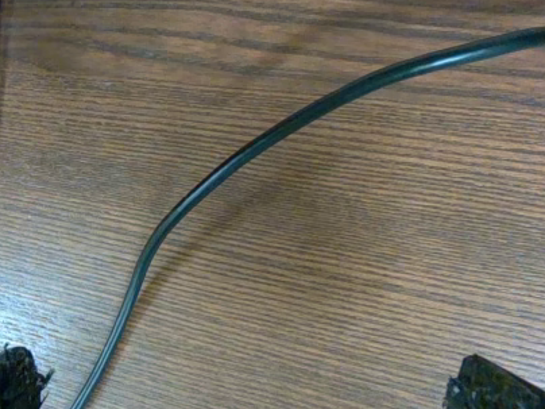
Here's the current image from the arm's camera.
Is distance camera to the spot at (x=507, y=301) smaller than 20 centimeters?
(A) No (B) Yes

(B) Yes

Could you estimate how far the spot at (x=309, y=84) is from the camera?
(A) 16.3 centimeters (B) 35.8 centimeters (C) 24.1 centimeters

(A) 16.3 centimeters

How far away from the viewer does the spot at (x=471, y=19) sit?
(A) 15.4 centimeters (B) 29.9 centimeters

(A) 15.4 centimeters

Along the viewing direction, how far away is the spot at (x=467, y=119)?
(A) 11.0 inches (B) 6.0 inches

(B) 6.0 inches

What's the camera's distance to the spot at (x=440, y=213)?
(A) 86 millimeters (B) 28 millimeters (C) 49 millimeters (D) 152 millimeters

(D) 152 millimeters

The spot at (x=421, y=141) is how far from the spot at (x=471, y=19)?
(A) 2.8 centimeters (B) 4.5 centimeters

(B) 4.5 centimeters

